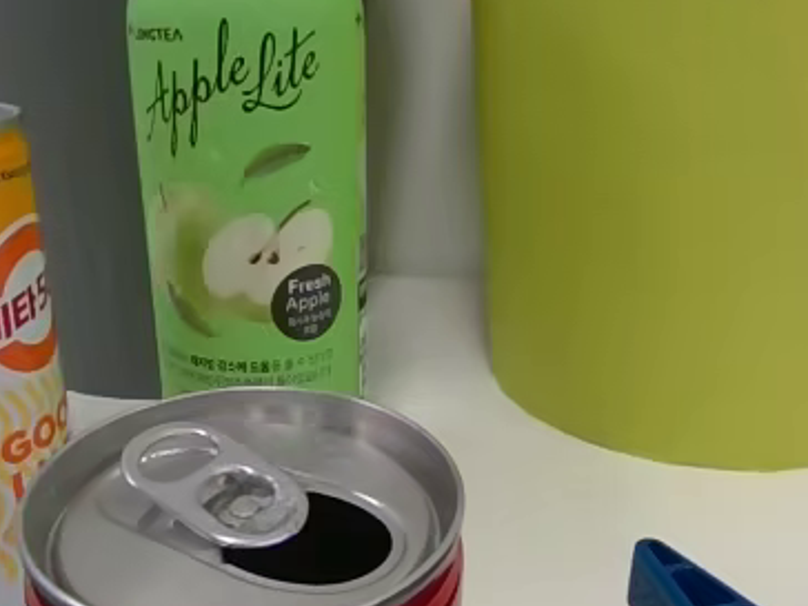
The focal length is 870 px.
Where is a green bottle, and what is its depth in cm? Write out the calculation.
Pixel: (247, 49)
Opposite edges: (132, 81), (363, 77)
Span in the image = sqrt((363 - 132)^2 + (81 - 77)^2) = 231 px
Physical span: about 6.0 cm
Distance = focal length * physical span / span in the image = 870 * 6.0 / 231 = 22.6 cm
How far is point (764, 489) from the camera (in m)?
0.283
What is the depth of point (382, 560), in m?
0.094
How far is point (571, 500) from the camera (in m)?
0.281
